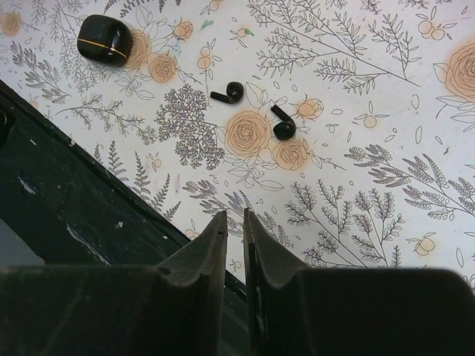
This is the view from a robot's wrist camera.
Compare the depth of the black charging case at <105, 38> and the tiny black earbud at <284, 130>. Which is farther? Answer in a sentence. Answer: Checking the black charging case at <105, 38> against the tiny black earbud at <284, 130>, the farther from the camera turns out to be the black charging case.
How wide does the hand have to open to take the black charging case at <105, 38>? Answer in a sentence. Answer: Width-wise, the black charging case at <105, 38> comes in at 51 mm.
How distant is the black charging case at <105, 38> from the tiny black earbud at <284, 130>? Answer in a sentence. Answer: As the crow flies, the tiny black earbud at <284, 130> to the black charging case at <105, 38> is 188 mm.
